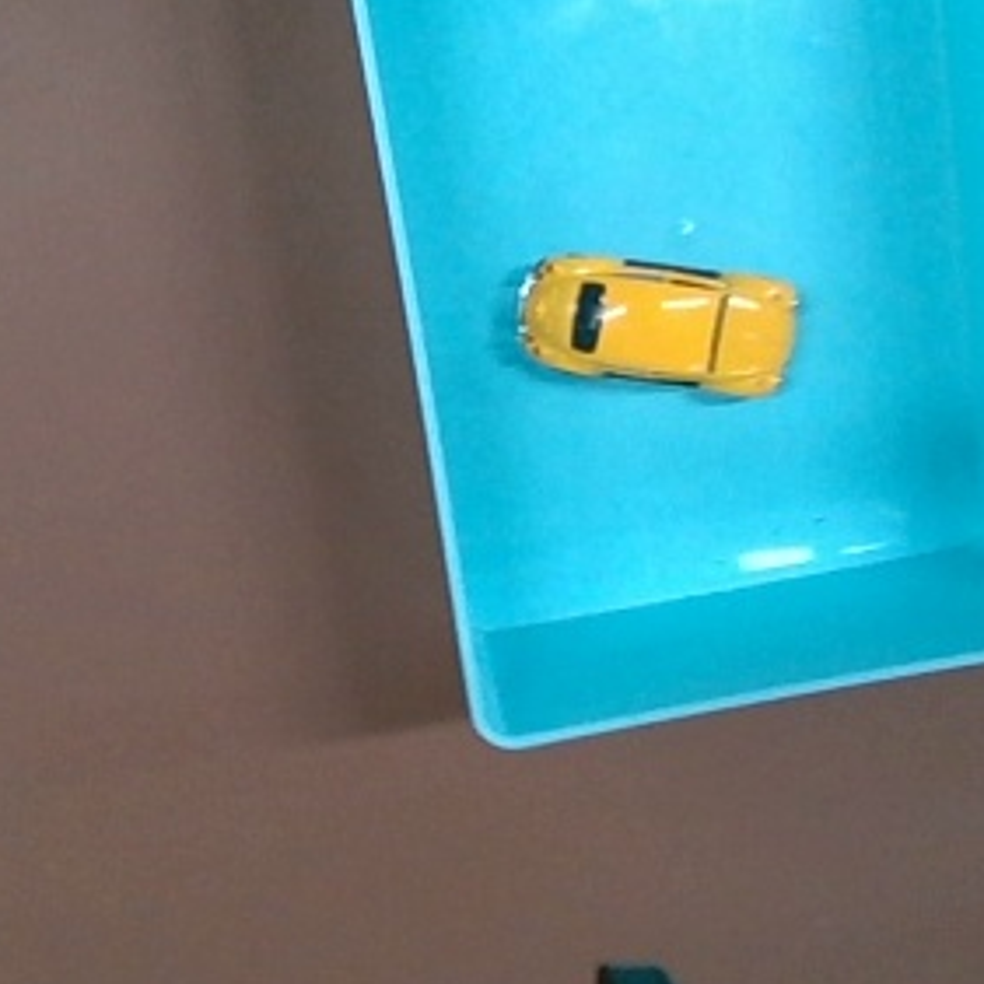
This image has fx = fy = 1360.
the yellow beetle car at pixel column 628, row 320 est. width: 4.6 cm
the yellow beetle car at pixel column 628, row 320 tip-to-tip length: 10.8 cm
